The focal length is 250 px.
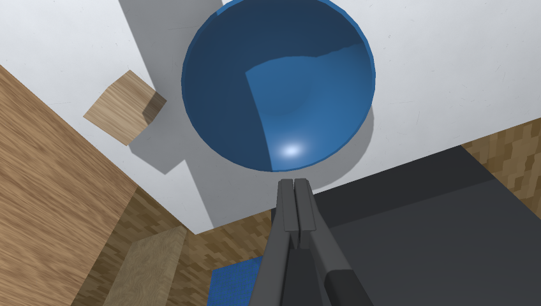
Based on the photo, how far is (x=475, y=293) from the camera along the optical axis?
464 millimetres

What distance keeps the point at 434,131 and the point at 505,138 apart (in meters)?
1.314

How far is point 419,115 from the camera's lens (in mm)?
294

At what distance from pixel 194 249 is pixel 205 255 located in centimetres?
10.7

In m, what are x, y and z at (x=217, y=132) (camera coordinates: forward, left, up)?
(0.269, 0.057, 0.022)

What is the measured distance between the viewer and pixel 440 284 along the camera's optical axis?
0.498 m

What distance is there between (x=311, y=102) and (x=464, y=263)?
49.8 cm

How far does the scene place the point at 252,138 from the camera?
28.9cm

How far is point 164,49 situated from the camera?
0.244 metres

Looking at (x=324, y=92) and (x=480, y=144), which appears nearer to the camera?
(x=324, y=92)

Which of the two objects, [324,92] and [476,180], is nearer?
[324,92]

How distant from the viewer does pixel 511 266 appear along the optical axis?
1.537ft

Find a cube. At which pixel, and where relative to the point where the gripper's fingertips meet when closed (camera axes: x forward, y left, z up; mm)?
(125, 108), offset (100, 145, 60)

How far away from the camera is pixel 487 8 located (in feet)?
0.748

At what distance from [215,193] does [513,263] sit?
56.7 centimetres

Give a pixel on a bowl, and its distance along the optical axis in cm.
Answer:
(278, 82), 26.2 cm

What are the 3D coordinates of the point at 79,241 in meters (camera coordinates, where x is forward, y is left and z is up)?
(0.511, 0.390, -0.182)

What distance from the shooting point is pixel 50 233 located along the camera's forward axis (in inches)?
18.57
